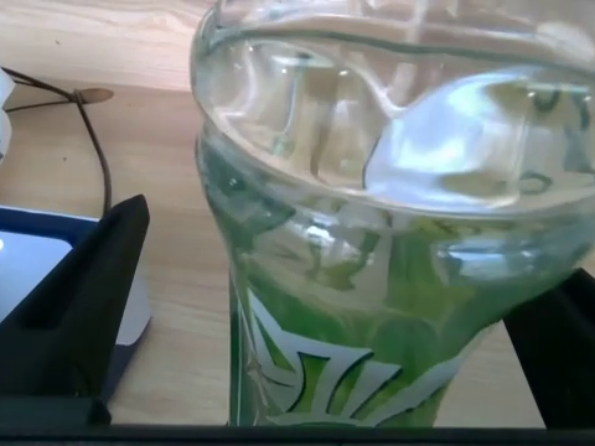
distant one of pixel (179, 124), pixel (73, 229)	pixel (179, 124)
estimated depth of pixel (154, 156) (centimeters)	36
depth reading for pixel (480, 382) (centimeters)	21
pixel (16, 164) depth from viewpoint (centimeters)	33
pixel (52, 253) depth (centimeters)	16
